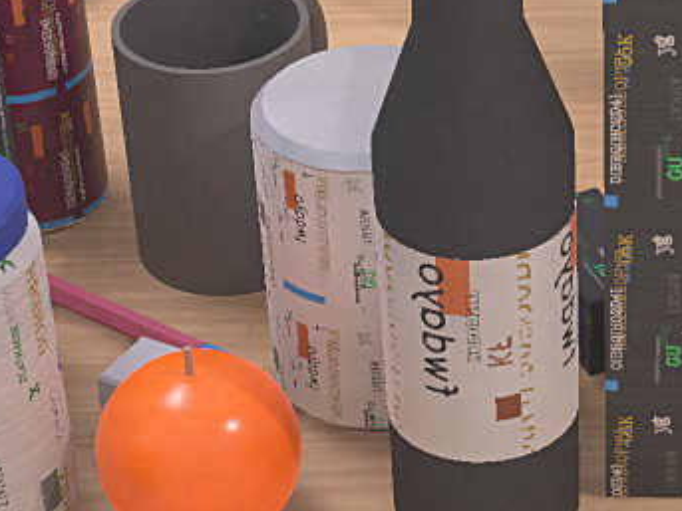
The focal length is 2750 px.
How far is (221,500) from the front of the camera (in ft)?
2.747

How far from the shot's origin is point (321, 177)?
85.6 cm

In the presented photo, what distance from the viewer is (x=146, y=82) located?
942 mm

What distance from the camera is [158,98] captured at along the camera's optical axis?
3.092 feet

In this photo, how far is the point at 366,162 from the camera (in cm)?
85.2

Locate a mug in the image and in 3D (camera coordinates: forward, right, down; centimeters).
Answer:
[203, 118], at (94.2, -4.7, -4.7)

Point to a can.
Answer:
(34, 12)

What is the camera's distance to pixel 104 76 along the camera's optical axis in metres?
1.114

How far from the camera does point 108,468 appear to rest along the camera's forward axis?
849 mm

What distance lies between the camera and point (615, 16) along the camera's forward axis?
2.550 feet
